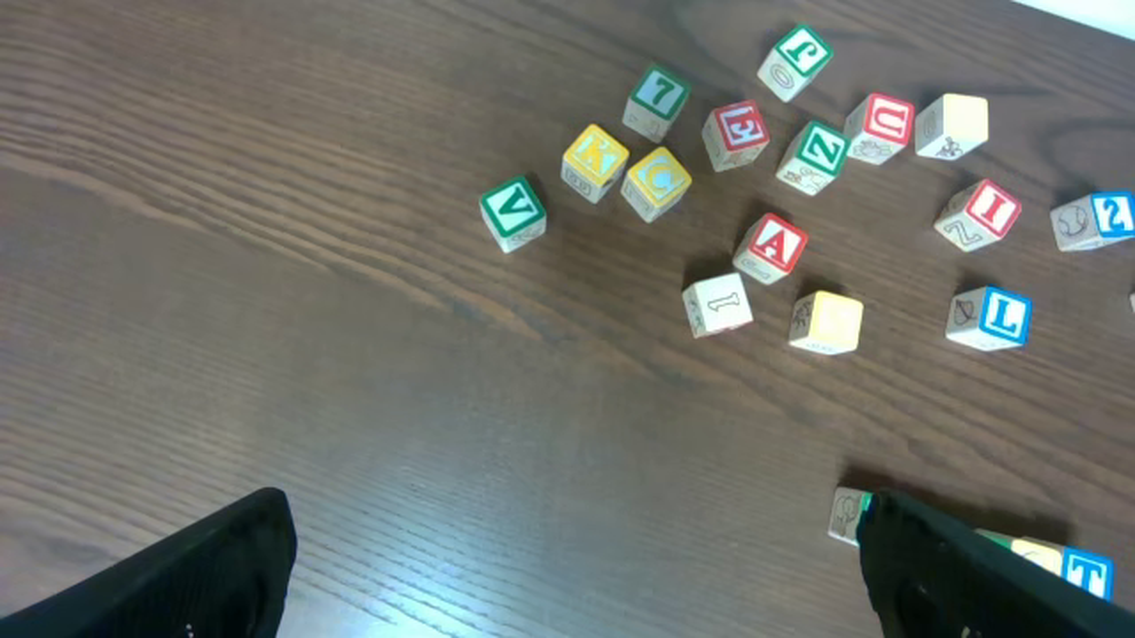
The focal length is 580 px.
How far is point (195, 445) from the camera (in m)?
0.334
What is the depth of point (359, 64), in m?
0.382
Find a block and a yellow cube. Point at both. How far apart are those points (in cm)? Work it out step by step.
Block: pixel (802, 54), depth ≈ 37.0 cm
Yellow cube: pixel (825, 312), depth ≈ 34.1 cm
Offset across the image ≈ 16.8 cm
Depth offset = 37.0 − 34.1 = 2.9 cm
Straight-line distance = √(offset across the image² + depth offset²) = √(16.8² + 2.9²) = 17.0 cm
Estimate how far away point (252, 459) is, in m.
0.335
